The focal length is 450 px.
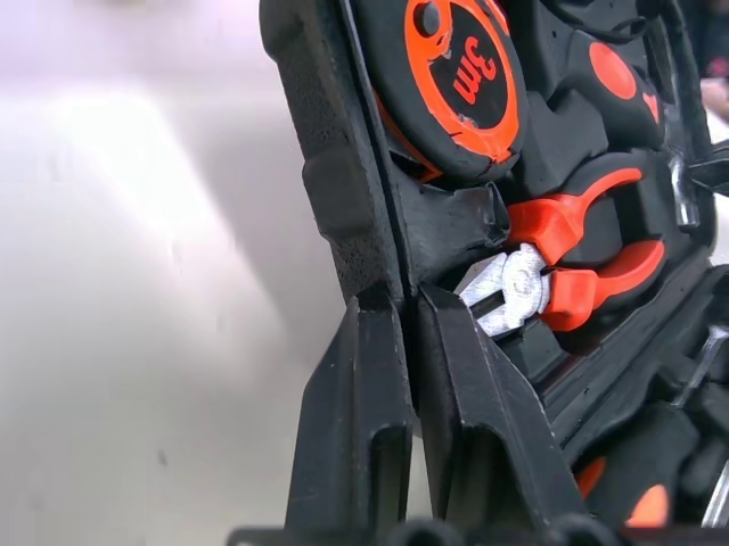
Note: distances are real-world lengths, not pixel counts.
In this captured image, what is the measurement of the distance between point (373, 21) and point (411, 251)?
4.9 centimetres

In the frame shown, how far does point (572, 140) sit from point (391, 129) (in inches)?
2.97

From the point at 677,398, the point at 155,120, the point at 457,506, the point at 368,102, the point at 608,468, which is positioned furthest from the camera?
the point at 155,120

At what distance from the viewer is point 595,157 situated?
5.87 inches

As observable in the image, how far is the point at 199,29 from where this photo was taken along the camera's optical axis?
0.733 feet

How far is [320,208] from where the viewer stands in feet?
0.331

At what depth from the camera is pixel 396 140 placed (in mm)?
98

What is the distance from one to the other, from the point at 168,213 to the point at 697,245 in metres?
0.209

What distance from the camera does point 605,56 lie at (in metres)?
0.155

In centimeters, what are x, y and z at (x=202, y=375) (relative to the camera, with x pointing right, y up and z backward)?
(-4.4, -2.7, -12.0)

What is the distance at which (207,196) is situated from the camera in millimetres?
160

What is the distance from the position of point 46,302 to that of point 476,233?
11.5 centimetres

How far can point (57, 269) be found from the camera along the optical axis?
0.123 m

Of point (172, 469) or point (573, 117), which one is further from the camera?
point (573, 117)

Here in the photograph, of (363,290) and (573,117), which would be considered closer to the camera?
(363,290)

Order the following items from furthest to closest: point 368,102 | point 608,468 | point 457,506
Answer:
1. point 608,468
2. point 368,102
3. point 457,506

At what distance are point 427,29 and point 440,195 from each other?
0.125 feet

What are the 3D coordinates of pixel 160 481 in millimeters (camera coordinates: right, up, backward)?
(-47, -48, -102)

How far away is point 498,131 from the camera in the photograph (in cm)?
11.2

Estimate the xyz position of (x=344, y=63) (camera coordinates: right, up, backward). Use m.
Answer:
(-0.004, 0.043, -0.090)

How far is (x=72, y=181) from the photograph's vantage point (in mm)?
142

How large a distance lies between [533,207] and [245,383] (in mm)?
95

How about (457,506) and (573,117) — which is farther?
(573,117)
